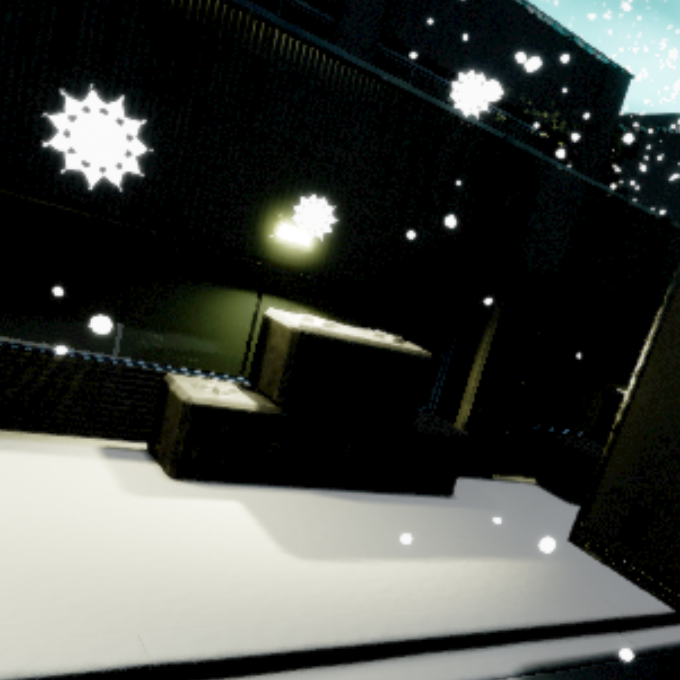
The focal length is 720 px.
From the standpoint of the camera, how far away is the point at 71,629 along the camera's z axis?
506 centimetres

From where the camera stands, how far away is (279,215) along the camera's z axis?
9.31 metres

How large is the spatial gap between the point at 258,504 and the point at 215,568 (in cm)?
176

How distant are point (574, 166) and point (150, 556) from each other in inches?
731

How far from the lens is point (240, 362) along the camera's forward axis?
384 inches

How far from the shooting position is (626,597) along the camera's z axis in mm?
7736

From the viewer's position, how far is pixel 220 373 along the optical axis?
9.63 metres

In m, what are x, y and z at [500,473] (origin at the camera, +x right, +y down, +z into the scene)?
(2.79, 2.32, 12.04)

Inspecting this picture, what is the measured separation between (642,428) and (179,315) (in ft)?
19.1

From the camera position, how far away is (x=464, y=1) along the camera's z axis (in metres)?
18.8

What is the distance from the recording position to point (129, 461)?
8.54m

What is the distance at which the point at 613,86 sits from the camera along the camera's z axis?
2110 cm

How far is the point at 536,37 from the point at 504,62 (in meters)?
1.21

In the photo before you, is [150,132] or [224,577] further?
[150,132]

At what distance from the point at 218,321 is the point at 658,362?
569cm

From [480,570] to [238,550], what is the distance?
2638 mm

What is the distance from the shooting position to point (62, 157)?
27.4 feet

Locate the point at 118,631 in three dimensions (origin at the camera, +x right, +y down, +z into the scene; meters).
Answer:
(-1.49, 2.03, 5.12)

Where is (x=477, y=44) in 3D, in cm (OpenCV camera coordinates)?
(363, -724, 1918)
